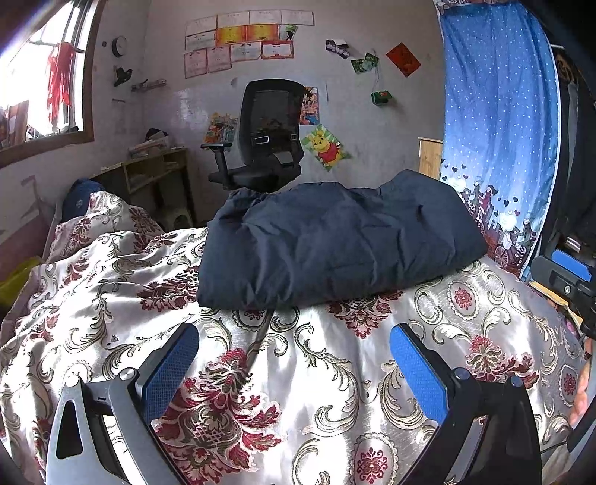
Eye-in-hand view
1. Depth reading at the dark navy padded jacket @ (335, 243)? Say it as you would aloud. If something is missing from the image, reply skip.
thirty-three centimetres
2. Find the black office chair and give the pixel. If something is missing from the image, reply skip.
(268, 138)
